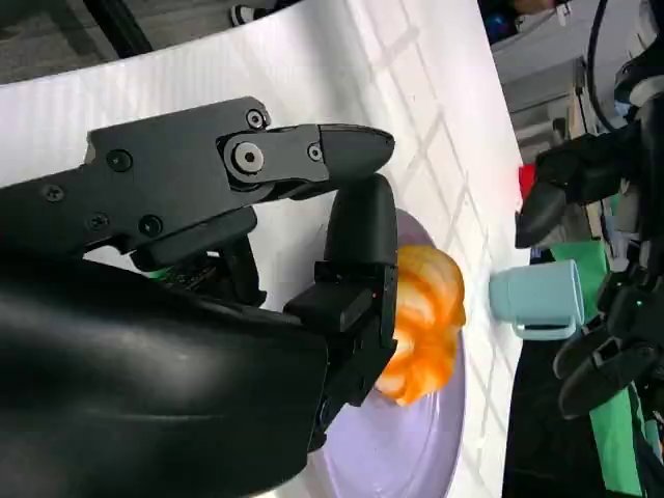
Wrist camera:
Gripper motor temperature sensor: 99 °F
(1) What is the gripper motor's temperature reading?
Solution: 99 °F
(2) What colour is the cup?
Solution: The cup is light blue.
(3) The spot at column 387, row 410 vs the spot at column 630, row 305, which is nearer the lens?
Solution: spot at column 630, row 305
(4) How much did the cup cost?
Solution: The photo can't show that.
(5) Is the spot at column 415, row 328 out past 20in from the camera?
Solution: No
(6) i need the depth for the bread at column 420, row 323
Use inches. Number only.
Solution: 10.3
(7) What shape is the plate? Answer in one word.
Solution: Round
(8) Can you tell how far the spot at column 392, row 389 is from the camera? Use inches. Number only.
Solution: 10.4
